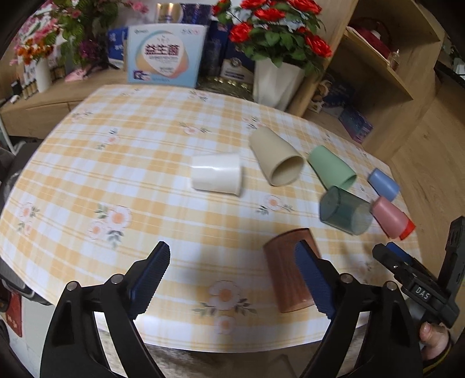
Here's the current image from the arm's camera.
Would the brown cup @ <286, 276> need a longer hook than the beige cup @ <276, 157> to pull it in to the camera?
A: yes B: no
B
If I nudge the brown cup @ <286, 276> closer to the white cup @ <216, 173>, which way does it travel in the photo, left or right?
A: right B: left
B
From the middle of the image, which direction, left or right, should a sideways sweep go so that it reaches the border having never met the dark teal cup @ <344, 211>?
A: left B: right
A
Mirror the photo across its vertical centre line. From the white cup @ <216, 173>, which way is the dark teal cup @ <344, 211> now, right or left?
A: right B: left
B
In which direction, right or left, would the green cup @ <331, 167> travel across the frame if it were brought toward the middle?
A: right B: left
B
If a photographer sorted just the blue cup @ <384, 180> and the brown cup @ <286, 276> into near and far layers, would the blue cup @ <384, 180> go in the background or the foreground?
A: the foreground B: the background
B
